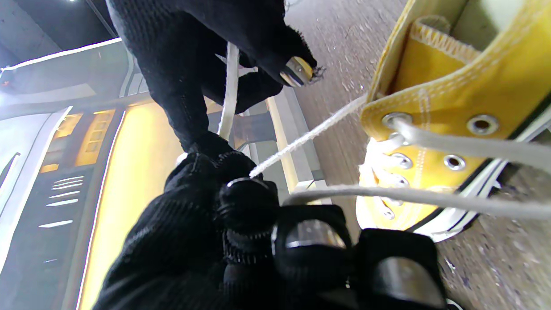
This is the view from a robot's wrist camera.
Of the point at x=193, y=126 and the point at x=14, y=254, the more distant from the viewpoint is the point at x=14, y=254.
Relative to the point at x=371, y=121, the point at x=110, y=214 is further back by 44 centimetres.
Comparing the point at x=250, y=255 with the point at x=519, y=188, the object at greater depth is the point at x=519, y=188.
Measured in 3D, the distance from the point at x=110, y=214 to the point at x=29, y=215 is 22 centimetres.
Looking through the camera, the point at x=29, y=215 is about 55 centimetres away.
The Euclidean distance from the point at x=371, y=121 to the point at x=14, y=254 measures 79 centimetres.
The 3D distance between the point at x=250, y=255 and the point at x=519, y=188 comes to 13 centimetres.
